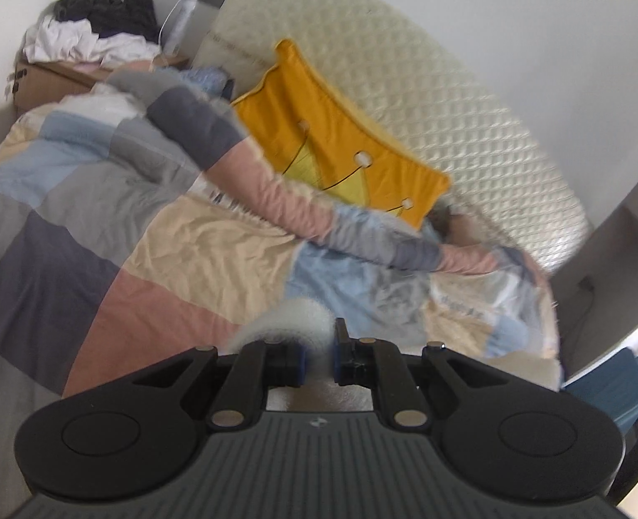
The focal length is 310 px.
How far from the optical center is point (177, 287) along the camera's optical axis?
15.46 inches

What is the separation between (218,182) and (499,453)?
527 millimetres

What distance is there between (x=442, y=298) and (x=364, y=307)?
0.808ft

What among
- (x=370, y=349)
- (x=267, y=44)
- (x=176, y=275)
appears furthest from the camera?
(x=267, y=44)

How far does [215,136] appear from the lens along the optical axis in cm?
47.1

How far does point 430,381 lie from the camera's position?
85 millimetres

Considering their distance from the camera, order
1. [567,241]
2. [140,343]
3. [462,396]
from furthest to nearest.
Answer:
[567,241] → [140,343] → [462,396]

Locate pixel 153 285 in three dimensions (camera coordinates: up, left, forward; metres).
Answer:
(-0.034, 0.217, 0.372)

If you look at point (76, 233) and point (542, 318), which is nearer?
point (76, 233)

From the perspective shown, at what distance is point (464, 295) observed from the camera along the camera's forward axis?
73.8 cm

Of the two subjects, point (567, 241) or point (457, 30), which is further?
point (567, 241)

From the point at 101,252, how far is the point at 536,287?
129.1 cm

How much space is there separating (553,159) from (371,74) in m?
0.902

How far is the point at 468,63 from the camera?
0.856 metres

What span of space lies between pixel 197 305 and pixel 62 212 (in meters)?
0.242

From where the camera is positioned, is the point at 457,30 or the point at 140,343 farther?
the point at 457,30

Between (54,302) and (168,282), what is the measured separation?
0.536ft

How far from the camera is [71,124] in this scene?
369 millimetres

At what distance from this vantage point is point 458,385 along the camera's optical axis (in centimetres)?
7.1

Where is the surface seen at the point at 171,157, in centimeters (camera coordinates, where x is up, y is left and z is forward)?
(16.7, 24.4, 45.8)

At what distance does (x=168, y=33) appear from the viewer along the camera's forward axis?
2.514 feet

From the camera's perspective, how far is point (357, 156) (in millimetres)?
813

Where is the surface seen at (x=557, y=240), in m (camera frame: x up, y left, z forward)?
(0.084, -1.133, 1.169)
